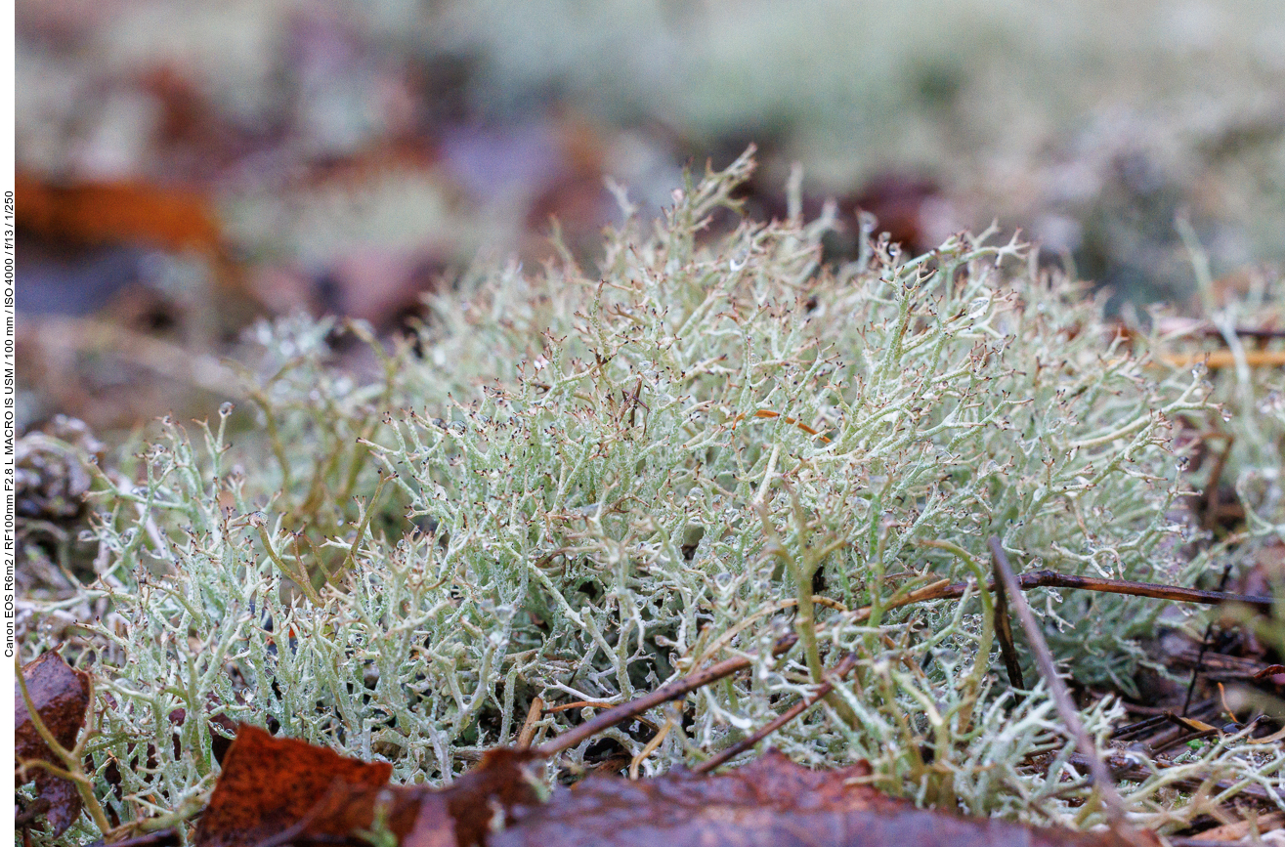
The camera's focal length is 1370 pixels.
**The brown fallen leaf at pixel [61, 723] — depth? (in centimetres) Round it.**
12 centimeters

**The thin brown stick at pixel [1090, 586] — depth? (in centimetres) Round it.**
13 centimeters

